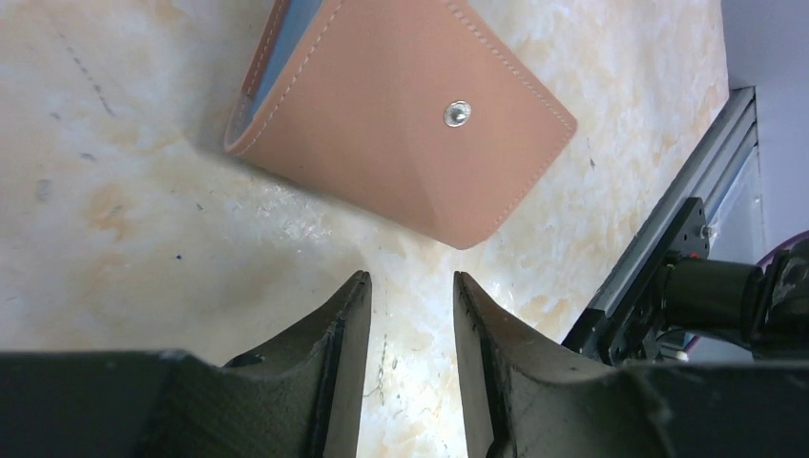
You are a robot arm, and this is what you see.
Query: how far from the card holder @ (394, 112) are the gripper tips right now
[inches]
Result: About 2.4 inches.
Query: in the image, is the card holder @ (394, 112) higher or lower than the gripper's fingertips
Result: Higher.
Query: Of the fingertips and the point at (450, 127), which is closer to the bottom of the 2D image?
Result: The fingertips.
